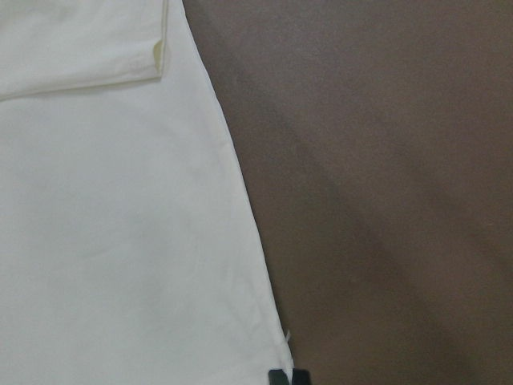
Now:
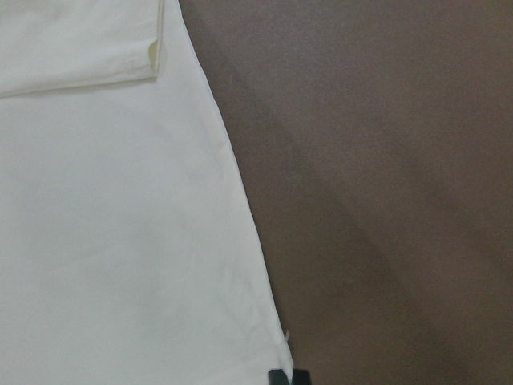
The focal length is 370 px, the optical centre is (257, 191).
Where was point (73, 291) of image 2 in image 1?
[79, 290]
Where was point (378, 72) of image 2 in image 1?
[382, 73]
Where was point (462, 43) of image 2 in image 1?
[466, 44]
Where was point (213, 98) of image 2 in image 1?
[218, 98]
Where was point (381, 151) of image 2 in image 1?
[386, 152]
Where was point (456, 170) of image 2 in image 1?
[460, 170]
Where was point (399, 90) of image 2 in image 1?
[403, 90]
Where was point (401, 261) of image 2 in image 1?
[406, 260]
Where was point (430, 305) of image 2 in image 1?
[434, 303]
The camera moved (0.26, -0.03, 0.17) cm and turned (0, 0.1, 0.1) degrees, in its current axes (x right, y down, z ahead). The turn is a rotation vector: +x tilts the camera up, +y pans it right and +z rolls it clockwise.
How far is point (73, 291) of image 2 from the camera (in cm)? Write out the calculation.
In image 1: (79, 290)
Lens distortion: small
Corrected for the turn = (79, 290) rotated by (0, -0.1, -0.1) degrees = (78, 290)
Shift in x = 78 - 73 = 5 px, too small to triangulate
Estimated depth ≈ 23.1 cm
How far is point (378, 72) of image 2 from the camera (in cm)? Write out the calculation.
In image 1: (382, 73)
Lens distortion: small
Corrected for the turn = (382, 73) rotated by (0, -0.1, -0.1) degrees = (381, 73)
Shift in x = 381 - 378 = 3 px, too small to triangulate
Estimated depth ≈ 22.1 cm
